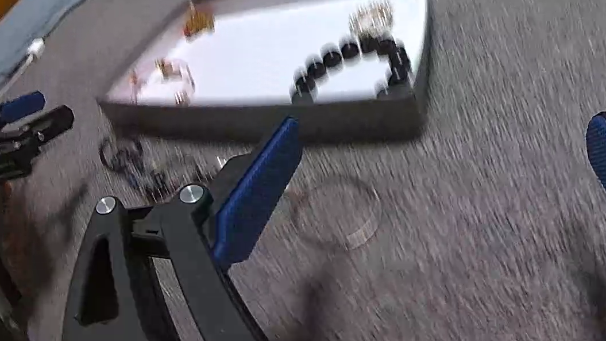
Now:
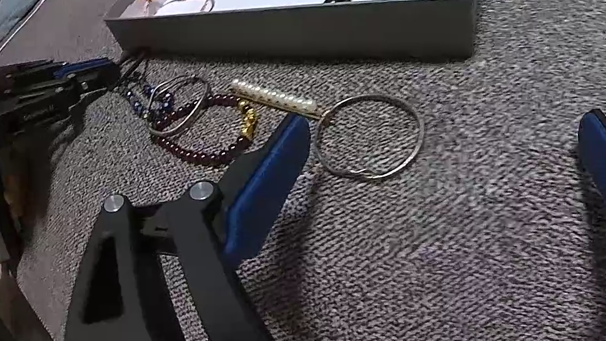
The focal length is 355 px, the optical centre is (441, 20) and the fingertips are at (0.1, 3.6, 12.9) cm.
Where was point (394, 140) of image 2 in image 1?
[358, 216]
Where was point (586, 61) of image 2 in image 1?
[523, 134]
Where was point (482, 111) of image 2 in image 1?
[429, 188]
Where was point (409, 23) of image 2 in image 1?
[363, 115]
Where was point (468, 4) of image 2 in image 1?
[415, 95]
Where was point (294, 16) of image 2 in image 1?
[265, 109]
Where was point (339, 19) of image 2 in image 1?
[304, 112]
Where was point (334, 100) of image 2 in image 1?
[306, 183]
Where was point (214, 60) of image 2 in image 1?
[197, 140]
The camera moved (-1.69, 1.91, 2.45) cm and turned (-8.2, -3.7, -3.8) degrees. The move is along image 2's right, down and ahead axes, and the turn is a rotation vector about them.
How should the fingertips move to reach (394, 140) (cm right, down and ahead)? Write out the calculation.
Same point in image 1: (358, 216)
Lens distortion: too large to triangulate
Depth by eye ≈ 13.6 cm
Right of the camera ≈ -1.9 cm
Down from the camera ≈ 4.8 cm
Offset = (right, down, depth) - fingertips = (-1.9, 4.8, 13.6) - (0.1, 3.6, 12.9) = (-2.0, 1.2, 0.7) cm
Would the fingertips close on that exact spot? maybe
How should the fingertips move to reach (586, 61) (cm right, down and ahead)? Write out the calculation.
Same point in image 1: (523, 134)
Lens distortion: too large to triangulate
Depth by eye ≈ 15.8 cm
Right of the camera ≈ 6.9 cm
Down from the camera ≈ 1.9 cm
Offset = (right, down, depth) - fingertips = (6.9, 1.9, 15.8) - (0.1, 3.6, 12.9) = (6.8, -1.7, 2.9) cm
Would the fingertips close on that exact spot? no
